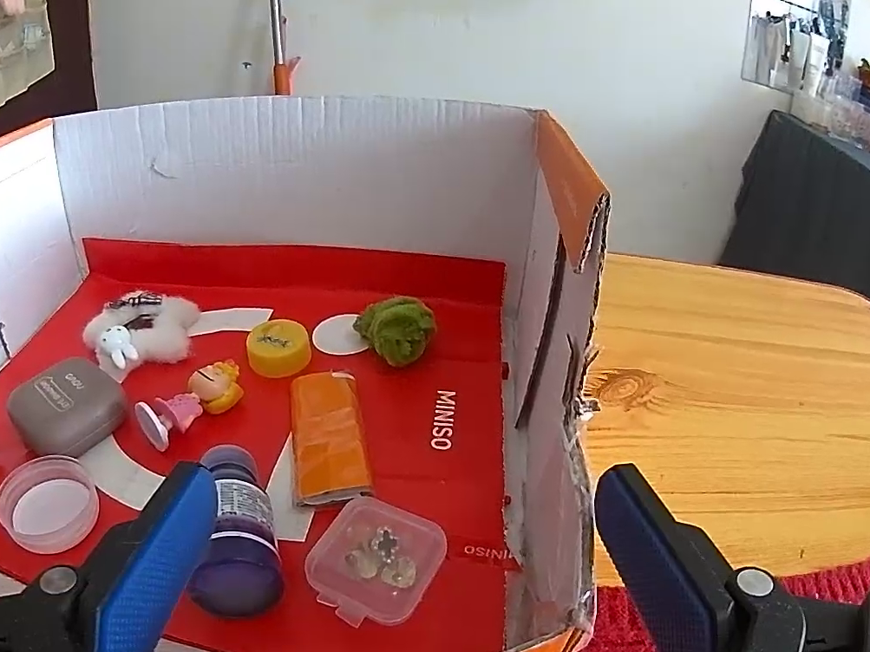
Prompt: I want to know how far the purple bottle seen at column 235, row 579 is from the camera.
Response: 0.125 metres

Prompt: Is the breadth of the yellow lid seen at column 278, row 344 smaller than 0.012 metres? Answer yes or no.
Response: no

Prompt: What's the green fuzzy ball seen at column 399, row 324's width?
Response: 0.028 metres

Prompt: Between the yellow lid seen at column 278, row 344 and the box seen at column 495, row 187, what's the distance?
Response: 0.118 metres

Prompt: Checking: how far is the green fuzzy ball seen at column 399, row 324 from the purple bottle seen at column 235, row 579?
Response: 0.127 metres

